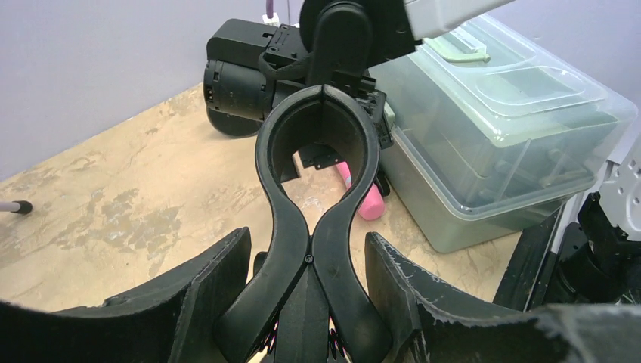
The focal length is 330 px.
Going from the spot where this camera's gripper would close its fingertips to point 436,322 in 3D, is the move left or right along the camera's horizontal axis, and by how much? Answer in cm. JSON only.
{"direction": "right", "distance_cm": 2.7}

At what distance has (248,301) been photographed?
0.091 m

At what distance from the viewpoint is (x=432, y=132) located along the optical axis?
1.301ft

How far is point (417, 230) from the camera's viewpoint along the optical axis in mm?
484

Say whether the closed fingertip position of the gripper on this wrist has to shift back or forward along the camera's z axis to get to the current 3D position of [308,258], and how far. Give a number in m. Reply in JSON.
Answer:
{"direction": "back", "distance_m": 0.049}

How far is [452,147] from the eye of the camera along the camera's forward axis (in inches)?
14.49

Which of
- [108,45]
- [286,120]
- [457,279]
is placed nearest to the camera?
[286,120]

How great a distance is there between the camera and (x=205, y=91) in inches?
9.56

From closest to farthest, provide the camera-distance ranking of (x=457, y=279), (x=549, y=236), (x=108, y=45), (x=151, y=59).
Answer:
(x=457, y=279) → (x=549, y=236) → (x=108, y=45) → (x=151, y=59)

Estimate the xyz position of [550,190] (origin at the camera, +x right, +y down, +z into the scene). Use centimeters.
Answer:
(27.3, 1.0, 39.0)

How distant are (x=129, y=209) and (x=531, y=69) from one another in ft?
1.913

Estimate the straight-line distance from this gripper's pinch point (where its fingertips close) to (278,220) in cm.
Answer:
4.5

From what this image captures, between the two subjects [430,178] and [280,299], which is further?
[430,178]

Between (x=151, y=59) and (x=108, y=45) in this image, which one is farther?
(x=151, y=59)

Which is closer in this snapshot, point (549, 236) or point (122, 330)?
point (122, 330)

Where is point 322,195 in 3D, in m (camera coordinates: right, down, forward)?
(-0.004, 0.020, 0.525)

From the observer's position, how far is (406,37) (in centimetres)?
19.5

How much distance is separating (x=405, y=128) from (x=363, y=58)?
26.8cm

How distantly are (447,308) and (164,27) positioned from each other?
0.727 metres

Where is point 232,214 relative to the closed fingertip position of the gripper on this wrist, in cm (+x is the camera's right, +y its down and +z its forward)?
(-13.2, 2.3, 34.5)

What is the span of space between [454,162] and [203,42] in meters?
0.600

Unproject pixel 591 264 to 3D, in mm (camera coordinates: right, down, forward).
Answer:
(320, 98, 387)

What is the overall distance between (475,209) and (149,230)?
1.439ft

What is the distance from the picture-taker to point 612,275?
35.9cm

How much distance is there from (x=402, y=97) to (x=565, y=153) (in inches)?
7.93

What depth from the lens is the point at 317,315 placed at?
89mm

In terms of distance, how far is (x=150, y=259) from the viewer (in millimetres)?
438
